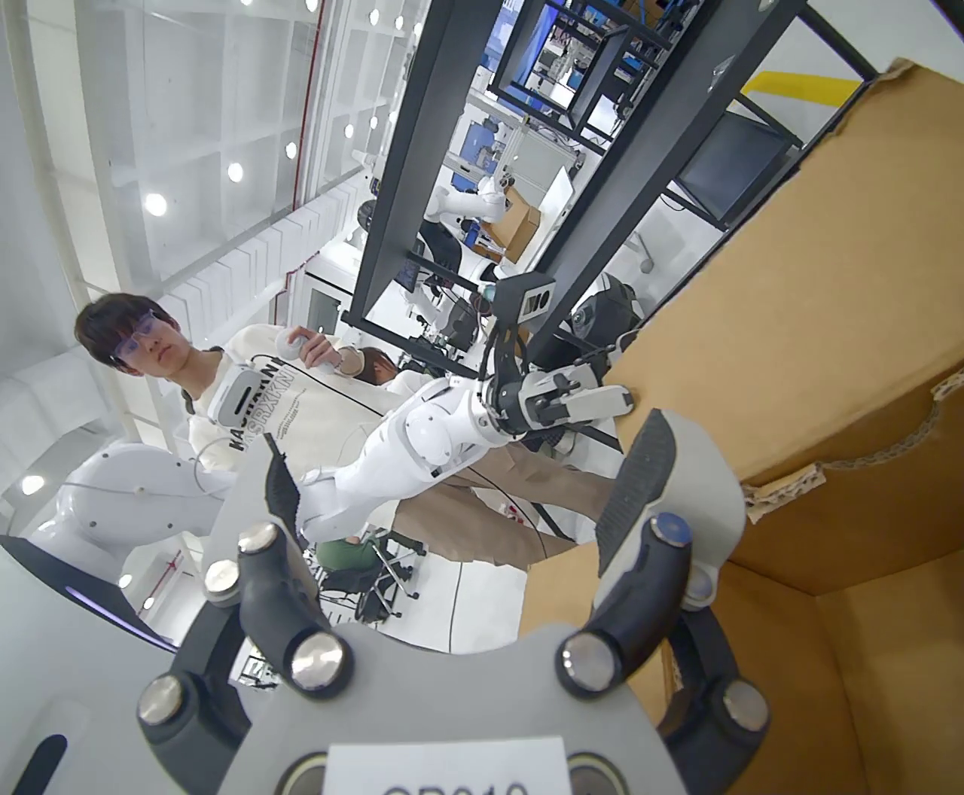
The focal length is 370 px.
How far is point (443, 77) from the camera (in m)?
0.458
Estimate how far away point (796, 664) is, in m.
0.188
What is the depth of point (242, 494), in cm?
9.2
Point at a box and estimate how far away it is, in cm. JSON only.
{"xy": [517, 227], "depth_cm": 154.3}
